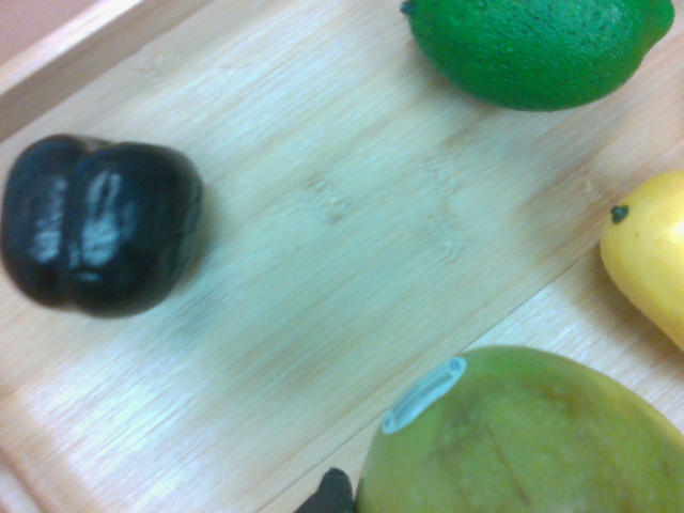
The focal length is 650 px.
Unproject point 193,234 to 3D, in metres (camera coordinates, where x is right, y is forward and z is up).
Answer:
(-0.048, 0.207, 0.005)

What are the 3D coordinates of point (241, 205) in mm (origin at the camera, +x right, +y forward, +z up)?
(-36, 231, 16)

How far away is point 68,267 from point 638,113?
206mm

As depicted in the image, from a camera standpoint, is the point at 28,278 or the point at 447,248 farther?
the point at 447,248

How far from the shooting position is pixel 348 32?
0.788ft

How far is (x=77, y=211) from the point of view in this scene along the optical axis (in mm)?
182

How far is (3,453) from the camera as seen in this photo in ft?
0.703

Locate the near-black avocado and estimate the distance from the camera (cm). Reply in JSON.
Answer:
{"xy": [98, 226], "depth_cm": 18.1}

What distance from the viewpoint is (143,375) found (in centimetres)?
22.2

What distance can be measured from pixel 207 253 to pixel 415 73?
101 millimetres

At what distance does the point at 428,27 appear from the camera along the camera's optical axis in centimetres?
20.0

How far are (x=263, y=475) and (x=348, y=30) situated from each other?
0.162 m

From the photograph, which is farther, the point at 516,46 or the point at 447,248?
the point at 447,248

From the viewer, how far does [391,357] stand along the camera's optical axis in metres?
0.231

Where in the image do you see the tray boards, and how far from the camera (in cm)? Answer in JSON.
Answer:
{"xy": [342, 246], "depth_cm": 23.3}

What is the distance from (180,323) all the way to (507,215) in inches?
4.86

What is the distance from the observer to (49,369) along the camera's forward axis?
220 mm

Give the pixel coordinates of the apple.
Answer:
[524,432]

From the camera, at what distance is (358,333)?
0.230 m
